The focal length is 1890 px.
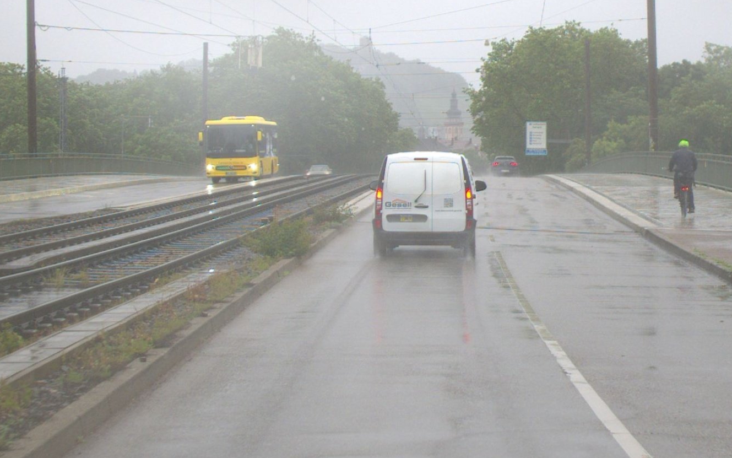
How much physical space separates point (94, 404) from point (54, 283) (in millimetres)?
12989

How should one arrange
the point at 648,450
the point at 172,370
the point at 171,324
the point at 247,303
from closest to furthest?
the point at 648,450
the point at 172,370
the point at 171,324
the point at 247,303

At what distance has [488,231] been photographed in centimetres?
3083

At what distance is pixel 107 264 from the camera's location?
27902 millimetres

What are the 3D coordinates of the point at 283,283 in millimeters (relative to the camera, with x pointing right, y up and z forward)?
(-1041, -683, 23866)

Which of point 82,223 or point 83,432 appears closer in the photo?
point 83,432

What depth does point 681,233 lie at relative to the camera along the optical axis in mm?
36174

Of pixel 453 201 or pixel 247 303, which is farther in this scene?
pixel 453 201

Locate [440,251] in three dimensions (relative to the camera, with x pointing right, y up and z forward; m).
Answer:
(1.23, -0.36, 31.29)

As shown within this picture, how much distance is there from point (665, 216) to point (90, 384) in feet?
105

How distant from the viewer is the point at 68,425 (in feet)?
34.4

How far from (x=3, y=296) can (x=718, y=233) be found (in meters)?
18.0

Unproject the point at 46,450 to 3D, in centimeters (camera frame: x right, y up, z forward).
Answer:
(-160, -110, 952)

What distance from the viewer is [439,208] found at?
30.9 m

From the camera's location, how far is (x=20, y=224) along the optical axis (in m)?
39.6

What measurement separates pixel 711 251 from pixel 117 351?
18.4 meters

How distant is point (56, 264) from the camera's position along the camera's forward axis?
90.0 feet

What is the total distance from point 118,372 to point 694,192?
1295 inches

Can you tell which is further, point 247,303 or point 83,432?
point 247,303

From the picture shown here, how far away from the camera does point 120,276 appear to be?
81.7 ft

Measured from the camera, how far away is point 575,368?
14571mm

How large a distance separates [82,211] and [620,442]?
3673 centimetres

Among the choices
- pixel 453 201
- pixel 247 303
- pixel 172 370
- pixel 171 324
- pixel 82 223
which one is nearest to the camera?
pixel 172 370
